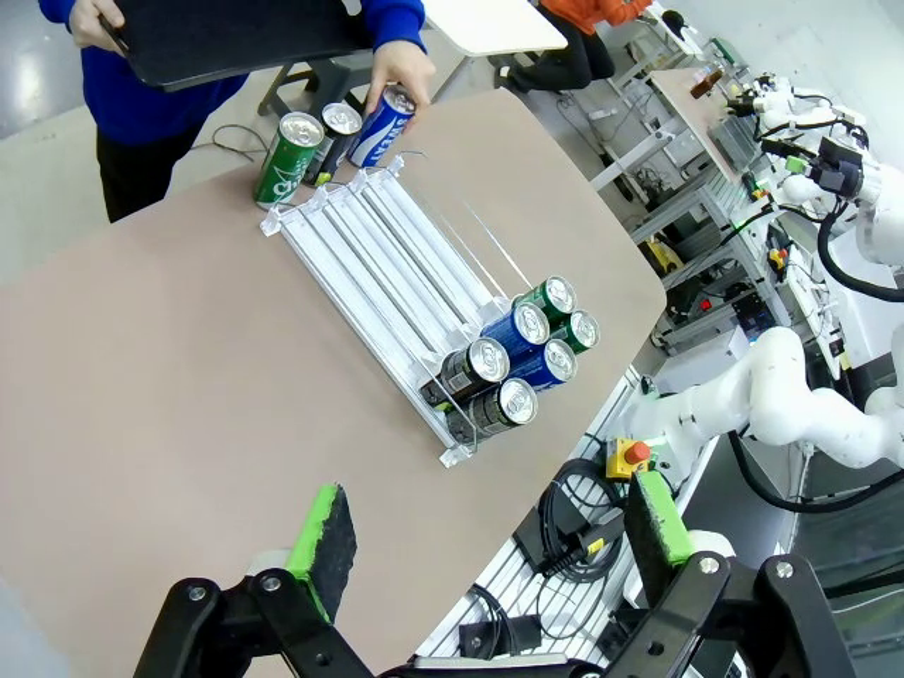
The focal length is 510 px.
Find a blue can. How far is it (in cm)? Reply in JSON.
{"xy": [523, 331], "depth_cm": 56.8}
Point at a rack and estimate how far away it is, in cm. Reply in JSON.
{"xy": [410, 293], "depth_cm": 67.7}
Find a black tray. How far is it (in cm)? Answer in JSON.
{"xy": [187, 43], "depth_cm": 47.5}
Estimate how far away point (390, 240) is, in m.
0.689
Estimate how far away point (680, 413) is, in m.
0.932
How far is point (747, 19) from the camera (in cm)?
297.3
